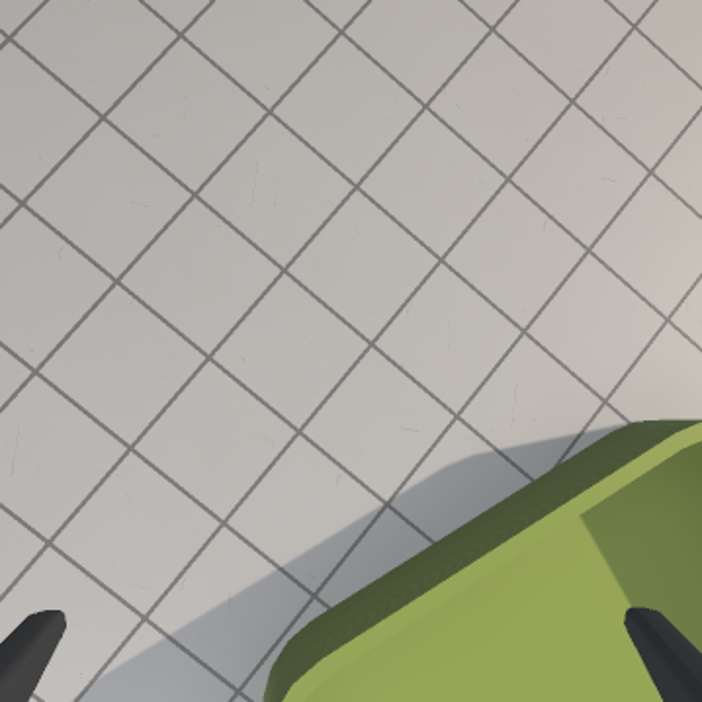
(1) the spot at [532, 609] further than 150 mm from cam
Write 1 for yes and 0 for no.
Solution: 1
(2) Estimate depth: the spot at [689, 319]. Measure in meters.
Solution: 0.349 m
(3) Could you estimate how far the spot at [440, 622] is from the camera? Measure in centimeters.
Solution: 31.6 cm
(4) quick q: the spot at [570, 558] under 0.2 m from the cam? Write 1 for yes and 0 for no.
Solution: 0
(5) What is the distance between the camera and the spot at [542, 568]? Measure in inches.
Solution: 12.8 in
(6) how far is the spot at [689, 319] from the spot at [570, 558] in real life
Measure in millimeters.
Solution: 134 mm
